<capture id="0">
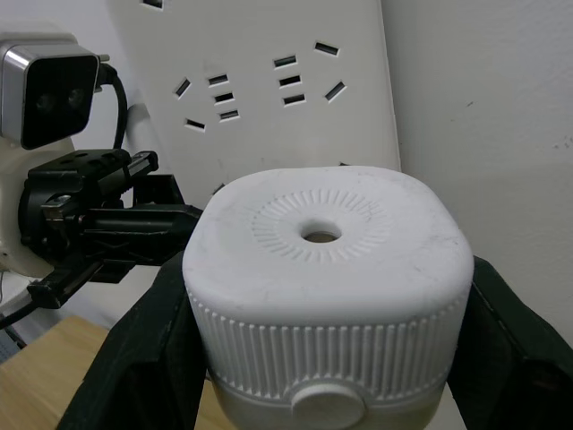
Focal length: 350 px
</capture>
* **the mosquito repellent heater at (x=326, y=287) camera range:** 0.06 meters
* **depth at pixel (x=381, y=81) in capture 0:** 0.11 meters
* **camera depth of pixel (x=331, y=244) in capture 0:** 0.07 meters
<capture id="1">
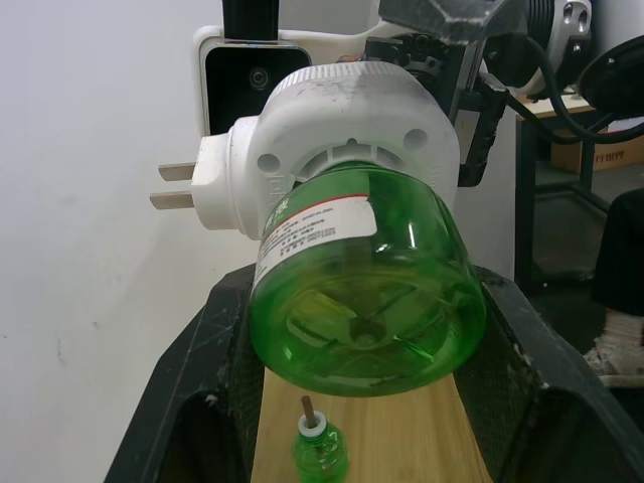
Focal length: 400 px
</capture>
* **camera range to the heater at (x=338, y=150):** 0.10 meters
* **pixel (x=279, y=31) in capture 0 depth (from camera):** 0.12 meters
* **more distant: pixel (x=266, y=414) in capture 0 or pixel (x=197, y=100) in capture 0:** pixel (x=197, y=100) in capture 0
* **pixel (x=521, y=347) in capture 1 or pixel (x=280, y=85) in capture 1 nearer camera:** pixel (x=521, y=347) in capture 1
